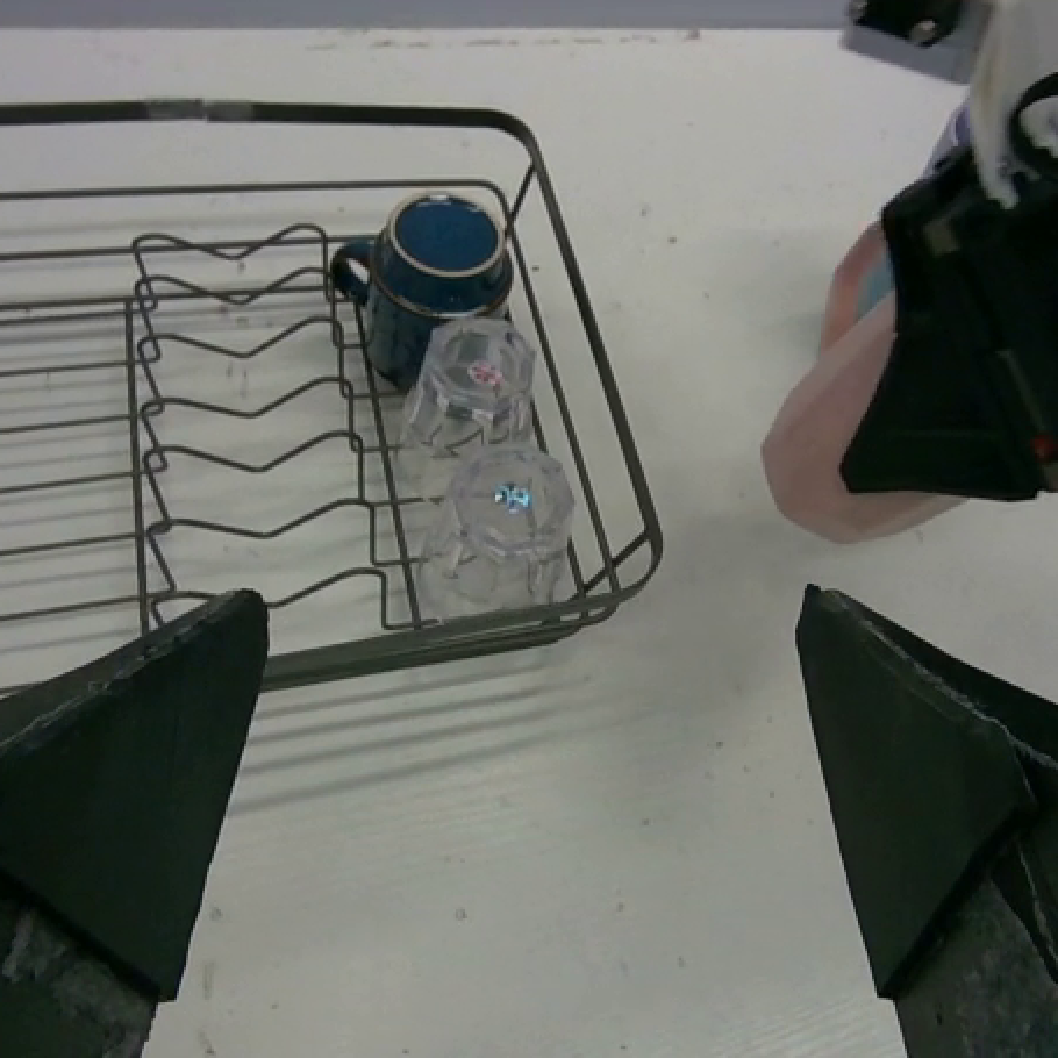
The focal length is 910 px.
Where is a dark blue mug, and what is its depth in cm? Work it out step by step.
Position in the image: (438, 266)
Edges: (368, 322), (498, 227)
Span in pixels = √((498 − 368)² + (322 − 227)²) = 161 px
Physical span ≈ 7.4 cm
Distance = focal length × physical span ÷ span in pixels = 910 × 7.4 ÷ 161 = 41.8 cm
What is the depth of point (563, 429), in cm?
47.5
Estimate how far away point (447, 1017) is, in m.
0.34
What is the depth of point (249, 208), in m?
0.51
